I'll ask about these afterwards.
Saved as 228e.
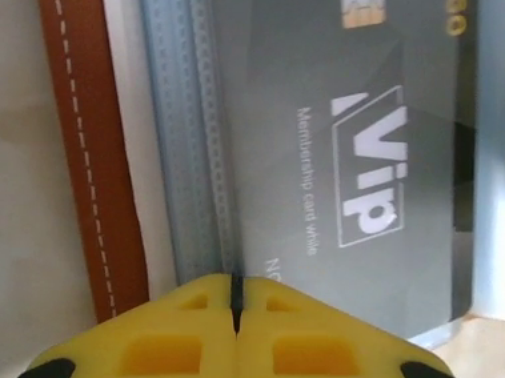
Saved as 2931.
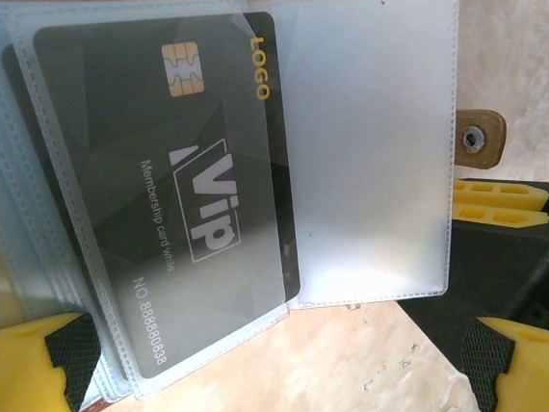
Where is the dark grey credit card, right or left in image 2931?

left

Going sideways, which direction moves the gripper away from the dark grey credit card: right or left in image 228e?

left

